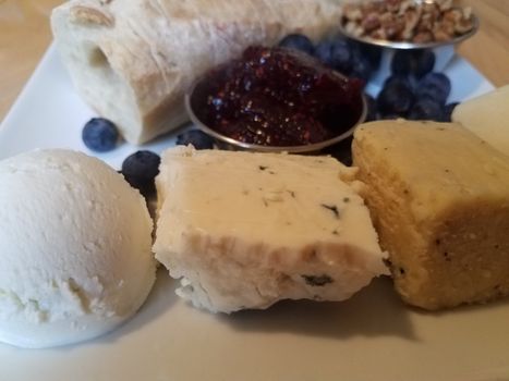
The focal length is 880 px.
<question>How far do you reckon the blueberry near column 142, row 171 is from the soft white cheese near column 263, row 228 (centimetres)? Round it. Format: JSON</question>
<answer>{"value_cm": 6}</answer>
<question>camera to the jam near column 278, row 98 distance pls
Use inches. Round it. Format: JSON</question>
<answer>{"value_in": 11}</answer>
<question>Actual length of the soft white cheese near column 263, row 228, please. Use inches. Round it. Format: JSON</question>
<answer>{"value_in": 2}</answer>
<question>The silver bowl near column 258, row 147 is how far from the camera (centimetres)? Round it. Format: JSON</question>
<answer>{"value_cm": 28}</answer>
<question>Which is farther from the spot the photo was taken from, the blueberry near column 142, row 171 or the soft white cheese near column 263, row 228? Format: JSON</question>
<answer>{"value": "blueberry"}</answer>
